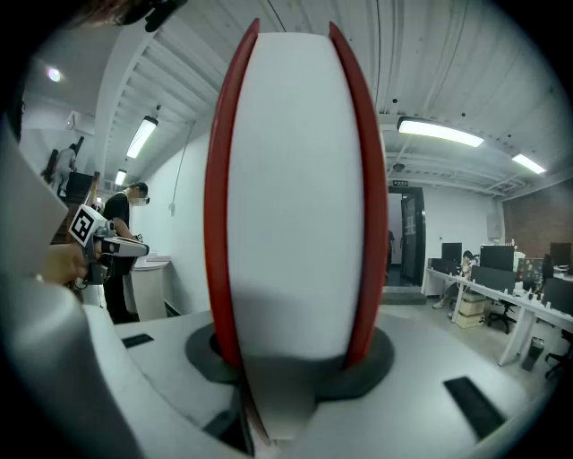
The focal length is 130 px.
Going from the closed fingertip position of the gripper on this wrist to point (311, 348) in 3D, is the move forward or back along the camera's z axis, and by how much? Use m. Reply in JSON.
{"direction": "back", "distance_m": 0.055}

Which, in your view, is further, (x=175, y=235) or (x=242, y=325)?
(x=175, y=235)

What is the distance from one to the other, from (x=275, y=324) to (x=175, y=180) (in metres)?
1.990

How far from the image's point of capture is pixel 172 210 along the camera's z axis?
1305 mm

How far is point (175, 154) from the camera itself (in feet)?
4.769

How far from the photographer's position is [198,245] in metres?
1.057

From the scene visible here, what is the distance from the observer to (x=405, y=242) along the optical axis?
3240mm

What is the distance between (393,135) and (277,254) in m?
2.484

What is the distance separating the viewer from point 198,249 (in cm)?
105.5

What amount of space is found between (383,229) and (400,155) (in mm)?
2768

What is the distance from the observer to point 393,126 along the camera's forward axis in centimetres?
115.4

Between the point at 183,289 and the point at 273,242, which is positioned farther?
the point at 183,289

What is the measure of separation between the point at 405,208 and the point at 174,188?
5.158 m

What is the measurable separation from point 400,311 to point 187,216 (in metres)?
3.857

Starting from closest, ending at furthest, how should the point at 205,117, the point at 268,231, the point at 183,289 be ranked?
the point at 268,231 → the point at 183,289 → the point at 205,117

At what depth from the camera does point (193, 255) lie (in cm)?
107.6

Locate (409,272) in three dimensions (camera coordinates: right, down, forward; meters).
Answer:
(3.418, 1.151, 2.964)

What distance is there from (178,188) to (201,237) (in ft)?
2.649

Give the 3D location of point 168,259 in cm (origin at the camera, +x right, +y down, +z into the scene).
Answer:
(-125.2, 29.8, 113.4)

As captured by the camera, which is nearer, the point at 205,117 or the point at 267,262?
the point at 267,262

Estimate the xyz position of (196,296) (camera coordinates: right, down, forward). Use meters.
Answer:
(-0.849, 0.604, 1.045)

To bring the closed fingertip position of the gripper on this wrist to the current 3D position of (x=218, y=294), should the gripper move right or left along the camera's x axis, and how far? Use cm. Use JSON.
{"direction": "left", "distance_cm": 2.2}

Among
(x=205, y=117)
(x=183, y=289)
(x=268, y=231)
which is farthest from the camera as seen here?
(x=205, y=117)

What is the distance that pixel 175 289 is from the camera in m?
1.203

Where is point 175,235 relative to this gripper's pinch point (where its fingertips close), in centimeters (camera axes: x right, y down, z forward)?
(-123.6, -0.7, 112.8)

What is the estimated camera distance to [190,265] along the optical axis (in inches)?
43.04

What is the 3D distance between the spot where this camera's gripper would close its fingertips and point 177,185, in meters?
1.878
